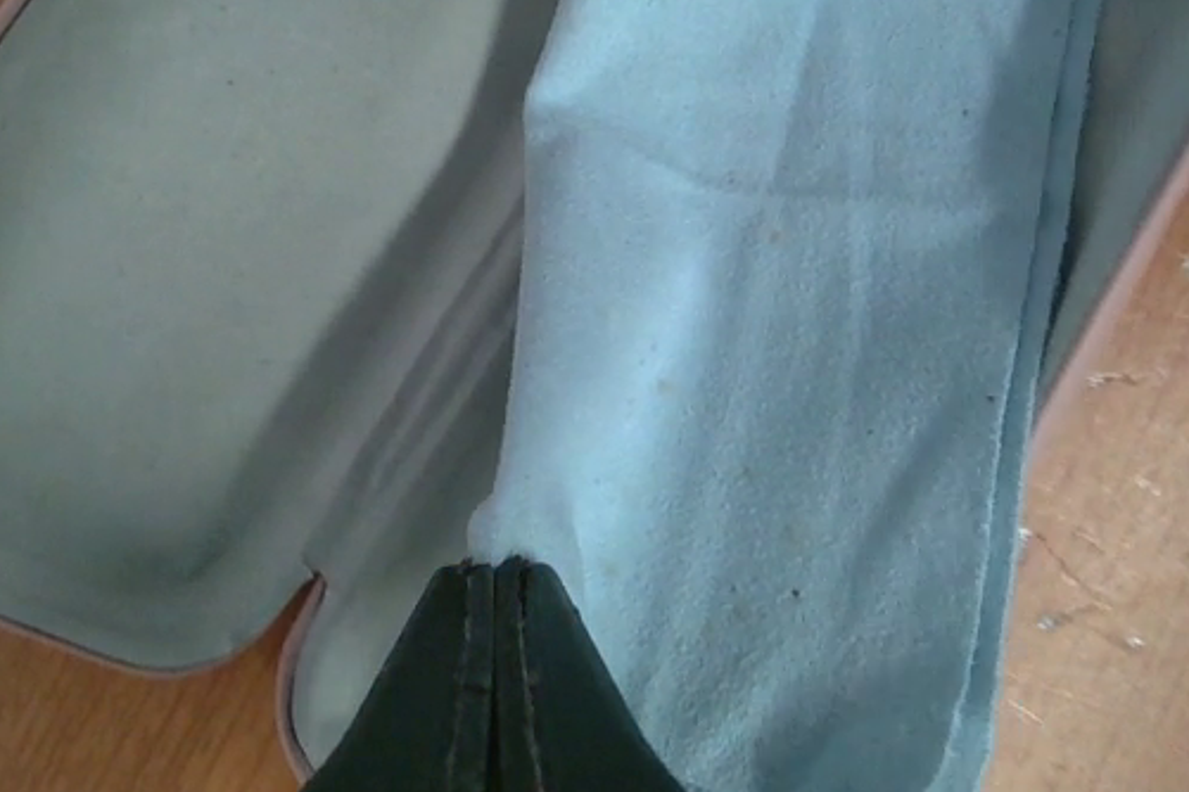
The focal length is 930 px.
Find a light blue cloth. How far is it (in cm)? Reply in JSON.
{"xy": [810, 86], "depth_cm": 12.3}
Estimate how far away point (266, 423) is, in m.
0.130
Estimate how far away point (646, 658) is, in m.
0.110
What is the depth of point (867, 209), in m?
0.120
